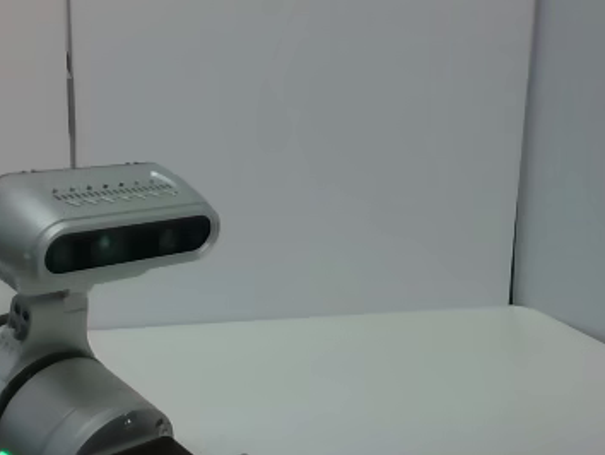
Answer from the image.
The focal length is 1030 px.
[INFO] depth to the surface at (243, 401) (millimetres): 701
[INFO] camera-to-surface at (569, 452) distance (millimetres): 635
[INFO] the surface at (388, 221) distance from lens (millimetres): 917
[INFO] farthest of the surface at (48, 324) and the surface at (370, 401): surface at (370, 401)
[INFO] the surface at (0, 351) camera range (millimetres): 423
[INFO] Euclidean distance the surface at (388, 221) to the surface at (48, 324) (millimetres): 534
